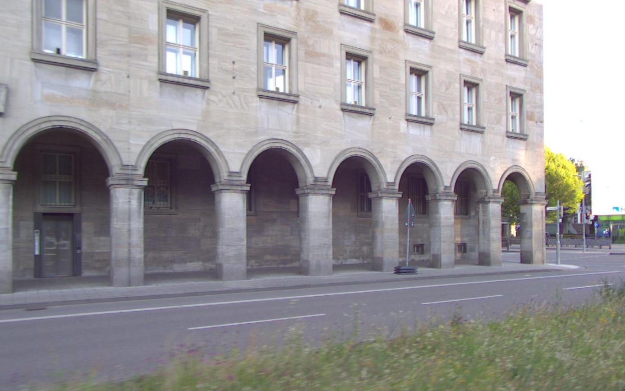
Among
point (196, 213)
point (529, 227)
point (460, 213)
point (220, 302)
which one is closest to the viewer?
point (220, 302)

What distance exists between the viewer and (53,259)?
1562 cm

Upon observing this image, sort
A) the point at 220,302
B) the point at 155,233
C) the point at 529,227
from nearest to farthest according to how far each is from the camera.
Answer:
the point at 220,302 → the point at 155,233 → the point at 529,227

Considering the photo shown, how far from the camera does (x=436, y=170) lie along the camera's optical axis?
21.5m

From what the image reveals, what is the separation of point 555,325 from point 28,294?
11526 millimetres

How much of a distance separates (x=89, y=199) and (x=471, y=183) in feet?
72.2

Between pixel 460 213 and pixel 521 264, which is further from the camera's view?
pixel 460 213

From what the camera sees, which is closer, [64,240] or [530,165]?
[64,240]

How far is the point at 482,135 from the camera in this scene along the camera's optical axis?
23637mm

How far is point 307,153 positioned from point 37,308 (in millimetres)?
10840

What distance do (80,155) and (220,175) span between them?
17.9 feet

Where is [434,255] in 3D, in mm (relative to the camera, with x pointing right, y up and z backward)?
(5706, -2752, -21544)

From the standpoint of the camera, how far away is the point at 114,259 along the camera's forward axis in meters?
13.1

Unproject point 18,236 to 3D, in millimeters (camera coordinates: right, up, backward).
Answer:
(-10247, -1354, -14526)

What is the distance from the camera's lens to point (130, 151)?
13.6 metres

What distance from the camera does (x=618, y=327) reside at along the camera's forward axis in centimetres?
616

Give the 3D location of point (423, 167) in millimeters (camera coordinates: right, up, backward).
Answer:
(5192, 1240, -21691)

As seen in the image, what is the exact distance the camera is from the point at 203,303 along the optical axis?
1026 cm

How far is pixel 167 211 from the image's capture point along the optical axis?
1764 centimetres

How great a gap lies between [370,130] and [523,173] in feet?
35.9

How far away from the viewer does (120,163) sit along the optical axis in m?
13.4

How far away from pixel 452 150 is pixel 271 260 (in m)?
10.1

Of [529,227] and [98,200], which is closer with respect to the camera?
[98,200]
